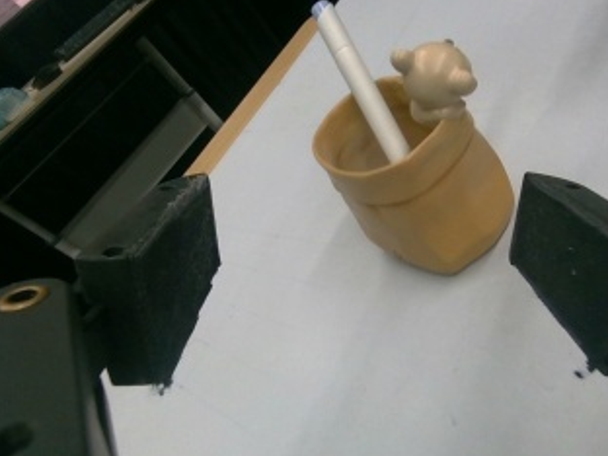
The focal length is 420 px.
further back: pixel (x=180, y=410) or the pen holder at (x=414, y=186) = pixel (x=180, y=410)
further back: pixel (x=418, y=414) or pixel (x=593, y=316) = pixel (x=418, y=414)
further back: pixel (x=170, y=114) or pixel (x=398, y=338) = pixel (x=170, y=114)
